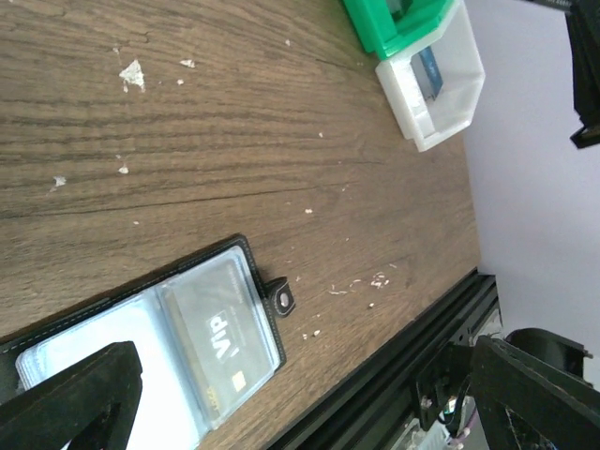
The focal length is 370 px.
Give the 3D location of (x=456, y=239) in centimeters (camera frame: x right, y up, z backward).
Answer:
(24.8, -1.8, -59.6)

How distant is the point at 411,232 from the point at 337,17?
0.873ft

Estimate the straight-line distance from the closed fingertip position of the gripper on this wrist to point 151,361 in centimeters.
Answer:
13.4

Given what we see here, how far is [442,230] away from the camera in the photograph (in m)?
0.55

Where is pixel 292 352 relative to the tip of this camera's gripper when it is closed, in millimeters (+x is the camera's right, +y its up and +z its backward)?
(-9, -64, -195)

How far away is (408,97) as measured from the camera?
0.42 meters

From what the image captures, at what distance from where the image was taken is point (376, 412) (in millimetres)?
368

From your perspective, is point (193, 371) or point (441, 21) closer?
point (193, 371)

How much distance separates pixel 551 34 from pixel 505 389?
0.74 metres

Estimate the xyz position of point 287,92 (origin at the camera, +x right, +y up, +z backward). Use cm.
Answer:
(-1.4, 11.8, -31.8)

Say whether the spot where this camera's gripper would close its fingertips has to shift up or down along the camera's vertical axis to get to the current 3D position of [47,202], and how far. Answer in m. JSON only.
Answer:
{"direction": "up", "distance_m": 0.047}

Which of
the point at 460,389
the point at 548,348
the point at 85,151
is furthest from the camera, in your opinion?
the point at 460,389

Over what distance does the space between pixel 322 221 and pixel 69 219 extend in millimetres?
205

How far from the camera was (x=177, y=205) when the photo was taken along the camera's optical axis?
228 mm

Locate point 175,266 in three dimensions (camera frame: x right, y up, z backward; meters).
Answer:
(-0.078, -0.023, -0.222)

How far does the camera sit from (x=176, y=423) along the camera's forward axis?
202 mm

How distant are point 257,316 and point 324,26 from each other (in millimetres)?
297

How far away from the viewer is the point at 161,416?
7.70 inches

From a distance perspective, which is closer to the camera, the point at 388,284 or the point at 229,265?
the point at 229,265

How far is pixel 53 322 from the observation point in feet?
0.56

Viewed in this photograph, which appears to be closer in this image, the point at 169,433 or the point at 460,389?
the point at 169,433

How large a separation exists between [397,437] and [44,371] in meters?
0.35

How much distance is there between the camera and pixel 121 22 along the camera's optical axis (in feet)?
0.70

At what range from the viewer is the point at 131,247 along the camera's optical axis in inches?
8.03

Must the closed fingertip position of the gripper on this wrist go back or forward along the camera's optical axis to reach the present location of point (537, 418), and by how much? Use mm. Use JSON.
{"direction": "back", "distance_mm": 26}

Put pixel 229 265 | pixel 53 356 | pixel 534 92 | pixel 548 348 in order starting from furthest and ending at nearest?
1. pixel 534 92
2. pixel 548 348
3. pixel 229 265
4. pixel 53 356

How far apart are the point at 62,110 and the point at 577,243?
757mm
